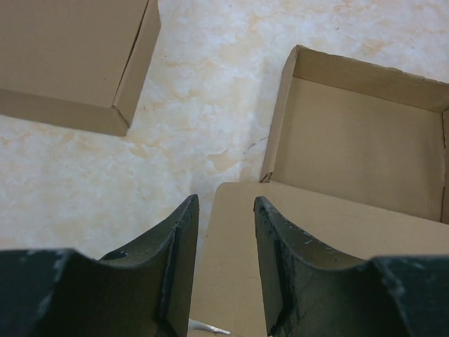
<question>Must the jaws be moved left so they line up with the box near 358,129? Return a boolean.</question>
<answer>False</answer>
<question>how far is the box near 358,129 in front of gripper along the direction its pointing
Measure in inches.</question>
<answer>8.7 in forward.</answer>
